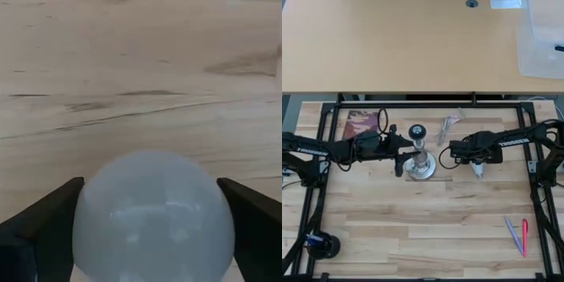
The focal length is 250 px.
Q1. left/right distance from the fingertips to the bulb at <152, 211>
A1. 0.3 centimetres left

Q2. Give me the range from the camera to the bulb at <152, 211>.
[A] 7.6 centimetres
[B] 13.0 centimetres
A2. [A]

